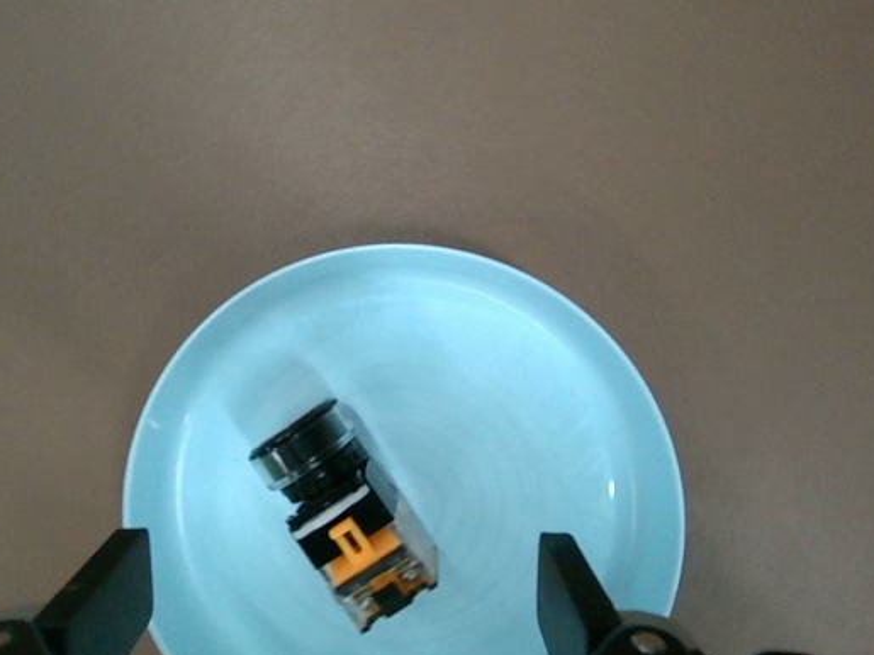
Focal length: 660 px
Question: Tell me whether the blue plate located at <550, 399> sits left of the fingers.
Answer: No.

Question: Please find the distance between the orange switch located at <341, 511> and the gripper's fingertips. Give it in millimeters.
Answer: Something like 37 mm.

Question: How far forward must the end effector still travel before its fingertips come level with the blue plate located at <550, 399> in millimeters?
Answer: About 64 mm, forward only.

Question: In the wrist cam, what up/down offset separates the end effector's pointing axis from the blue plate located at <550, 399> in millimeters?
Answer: 29 mm up in the wrist view.

